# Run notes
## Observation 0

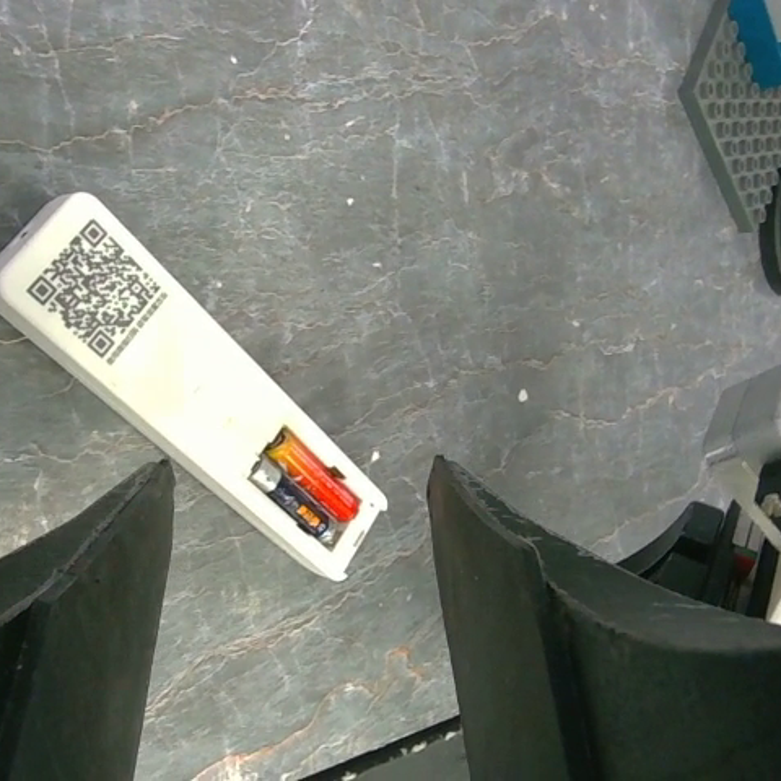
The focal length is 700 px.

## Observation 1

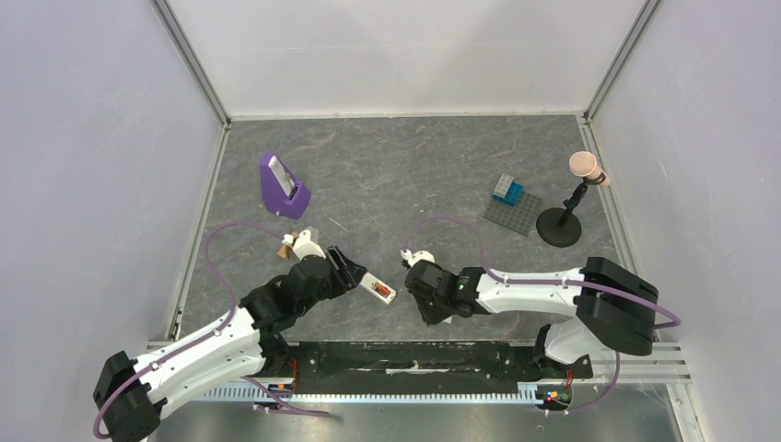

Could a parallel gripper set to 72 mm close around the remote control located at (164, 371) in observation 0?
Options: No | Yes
Yes
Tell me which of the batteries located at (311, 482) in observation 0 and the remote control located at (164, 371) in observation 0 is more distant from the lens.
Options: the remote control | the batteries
the batteries
